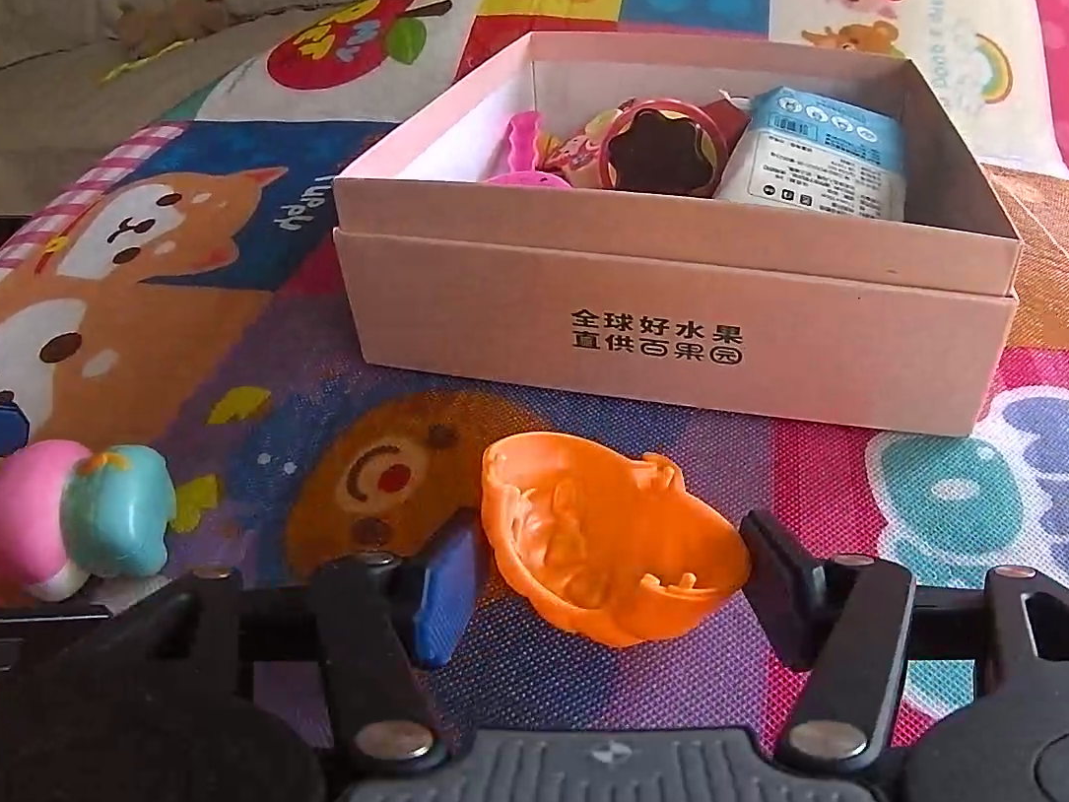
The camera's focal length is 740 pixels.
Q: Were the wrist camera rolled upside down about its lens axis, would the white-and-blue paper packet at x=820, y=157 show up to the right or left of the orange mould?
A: left
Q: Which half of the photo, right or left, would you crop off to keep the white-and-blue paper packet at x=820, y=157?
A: left
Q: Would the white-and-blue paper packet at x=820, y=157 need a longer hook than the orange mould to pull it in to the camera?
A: yes
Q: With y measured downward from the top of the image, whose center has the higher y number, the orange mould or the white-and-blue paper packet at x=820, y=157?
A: the orange mould
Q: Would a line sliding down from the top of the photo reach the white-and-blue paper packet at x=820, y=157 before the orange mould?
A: yes
